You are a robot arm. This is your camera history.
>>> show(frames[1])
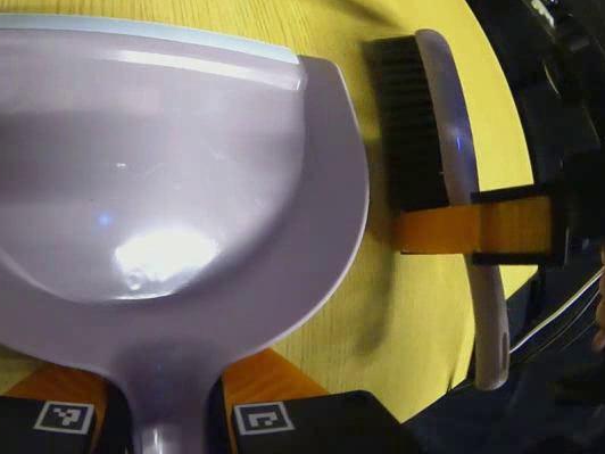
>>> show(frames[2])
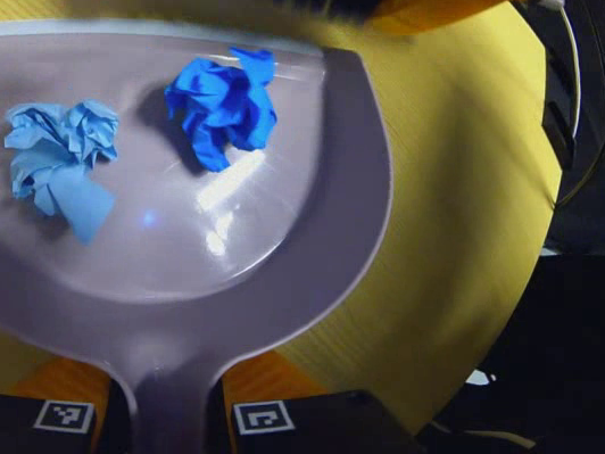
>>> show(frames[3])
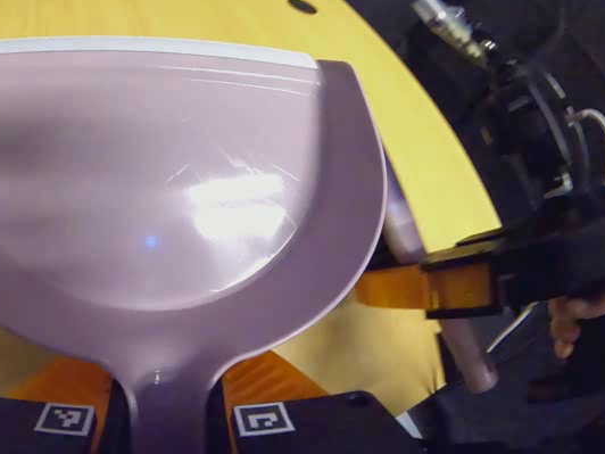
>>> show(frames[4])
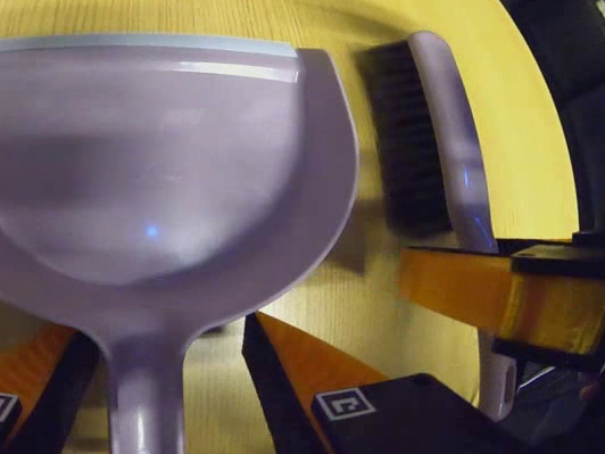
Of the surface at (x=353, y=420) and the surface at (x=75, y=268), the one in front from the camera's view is the surface at (x=353, y=420).
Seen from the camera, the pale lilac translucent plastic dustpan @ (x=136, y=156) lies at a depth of 14.5 cm.
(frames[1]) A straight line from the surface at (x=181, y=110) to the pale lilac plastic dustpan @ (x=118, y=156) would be 3.9 cm long.
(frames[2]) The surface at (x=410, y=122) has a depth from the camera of 22.9 cm.
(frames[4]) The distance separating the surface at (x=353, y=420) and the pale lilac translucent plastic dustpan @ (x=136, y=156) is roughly 14.3 cm.
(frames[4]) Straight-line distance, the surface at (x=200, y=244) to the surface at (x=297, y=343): 6.7 cm.
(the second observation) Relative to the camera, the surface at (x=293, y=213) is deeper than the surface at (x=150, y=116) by 3.5 cm.
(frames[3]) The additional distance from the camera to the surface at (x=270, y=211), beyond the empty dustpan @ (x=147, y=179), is 2.5 cm.
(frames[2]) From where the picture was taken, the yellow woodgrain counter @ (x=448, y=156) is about 24.5 cm away.
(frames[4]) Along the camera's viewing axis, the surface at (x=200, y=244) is 15.8 cm out.
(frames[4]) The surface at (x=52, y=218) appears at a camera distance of 12.8 cm.
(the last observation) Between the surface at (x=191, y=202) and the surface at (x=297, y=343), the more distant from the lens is the surface at (x=191, y=202).
